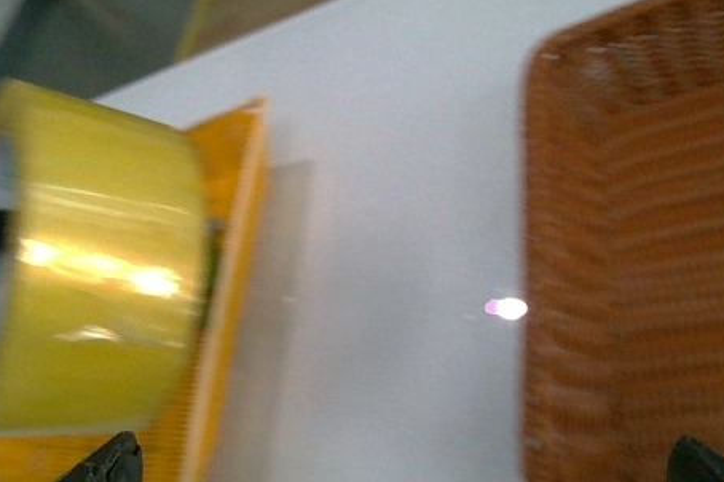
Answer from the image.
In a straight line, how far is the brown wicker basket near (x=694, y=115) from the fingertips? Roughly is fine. The brown wicker basket lies roughly 17 inches from the fingertips.
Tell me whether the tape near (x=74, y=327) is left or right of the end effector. To center on the tape, the arm must translate left.
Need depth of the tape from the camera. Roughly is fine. In camera coordinates, the tape has a depth of 6 inches.
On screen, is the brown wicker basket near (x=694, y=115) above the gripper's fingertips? Yes.
